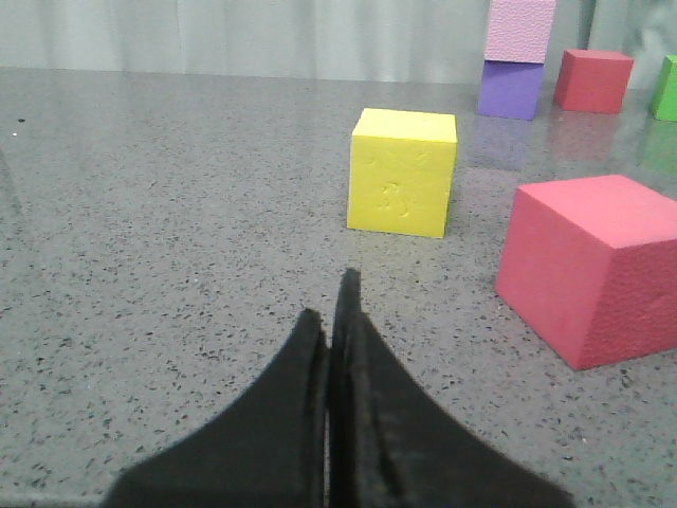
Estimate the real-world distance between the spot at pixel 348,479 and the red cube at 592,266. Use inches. The direct distance between the spot at pixel 348,479 and the red cube at 592,266 works out to 6.3 inches.
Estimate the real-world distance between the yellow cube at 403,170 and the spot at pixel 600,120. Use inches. The direct distance between the yellow cube at 403,170 and the spot at pixel 600,120 works out to 14.9 inches.
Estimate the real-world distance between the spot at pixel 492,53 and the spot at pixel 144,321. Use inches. The direct distance between the spot at pixel 492,53 and the spot at pixel 144,321 works out to 17.7 inches.
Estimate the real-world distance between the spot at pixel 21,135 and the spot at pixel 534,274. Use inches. The direct distance between the spot at pixel 21,135 and the spot at pixel 534,274 works out to 17.8 inches.
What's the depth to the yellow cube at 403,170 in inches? From the viewpoint of this photo, the yellow cube at 403,170 is 11.9 inches away.
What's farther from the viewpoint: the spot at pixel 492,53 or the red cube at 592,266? Comparing the red cube at 592,266 and the spot at pixel 492,53, the more distant object is the spot at pixel 492,53.
